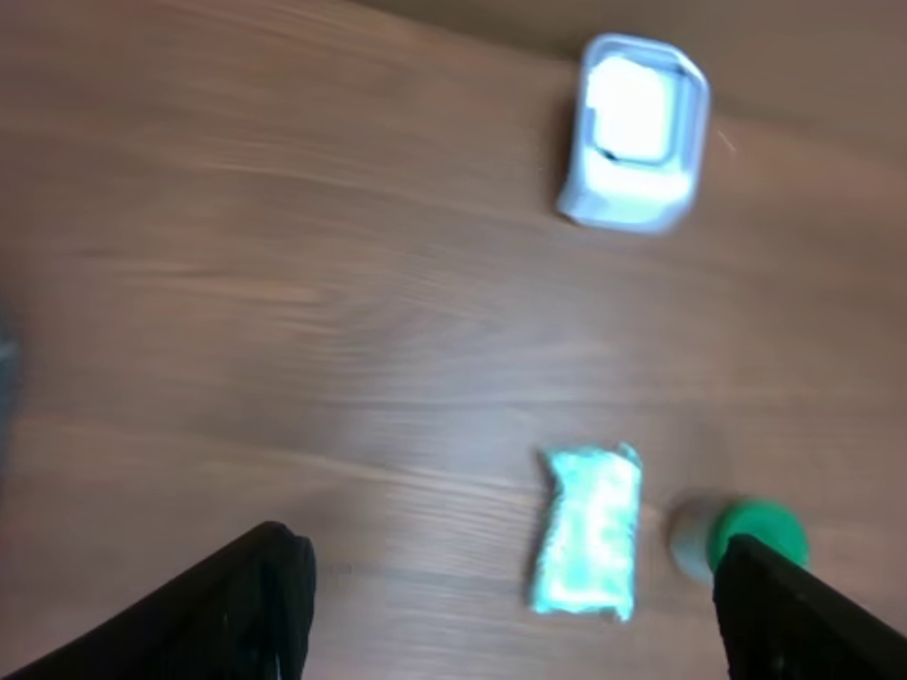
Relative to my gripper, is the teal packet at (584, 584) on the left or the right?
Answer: right
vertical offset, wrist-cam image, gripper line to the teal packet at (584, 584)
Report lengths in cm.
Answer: down: 27cm
